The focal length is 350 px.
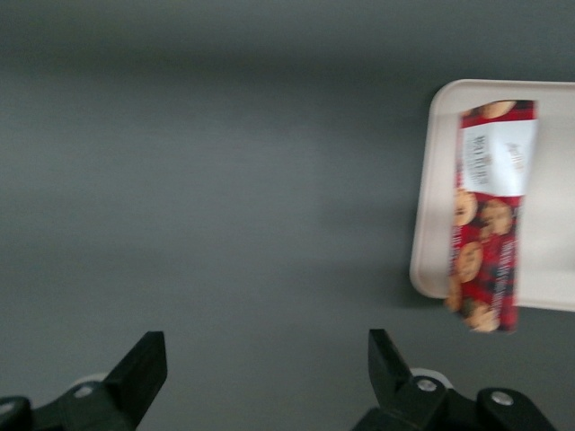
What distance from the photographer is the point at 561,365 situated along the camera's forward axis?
0.445 m

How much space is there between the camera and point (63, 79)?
466 mm

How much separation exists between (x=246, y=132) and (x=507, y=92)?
0.310m

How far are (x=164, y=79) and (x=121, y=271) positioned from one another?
0.905ft

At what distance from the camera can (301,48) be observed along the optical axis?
421mm

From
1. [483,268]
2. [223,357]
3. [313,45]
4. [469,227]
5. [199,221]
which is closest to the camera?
[483,268]

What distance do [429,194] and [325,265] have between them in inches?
6.22

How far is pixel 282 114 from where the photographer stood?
1.433 ft

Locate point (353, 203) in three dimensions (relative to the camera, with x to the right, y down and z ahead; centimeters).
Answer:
(8.1, -2.1, 44.4)

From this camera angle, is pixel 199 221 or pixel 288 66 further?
pixel 199 221

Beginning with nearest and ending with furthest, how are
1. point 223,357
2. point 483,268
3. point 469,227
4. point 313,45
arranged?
point 483,268, point 469,227, point 313,45, point 223,357

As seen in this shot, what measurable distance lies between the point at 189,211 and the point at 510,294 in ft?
1.264

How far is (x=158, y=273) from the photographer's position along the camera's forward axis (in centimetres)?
49.7

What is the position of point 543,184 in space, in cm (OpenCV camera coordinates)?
(29.9, -4.2, 40.8)

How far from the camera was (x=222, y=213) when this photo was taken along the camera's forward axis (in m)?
0.469

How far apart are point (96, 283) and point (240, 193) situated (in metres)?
0.261

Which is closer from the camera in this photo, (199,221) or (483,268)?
(483,268)

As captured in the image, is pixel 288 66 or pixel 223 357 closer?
pixel 288 66

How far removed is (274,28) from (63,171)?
0.350m

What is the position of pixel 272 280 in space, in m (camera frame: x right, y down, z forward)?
(-0.024, 0.082, 0.477)

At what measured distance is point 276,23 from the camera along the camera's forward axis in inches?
16.53

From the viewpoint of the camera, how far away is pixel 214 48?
1.425ft

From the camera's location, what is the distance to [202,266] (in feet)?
1.596
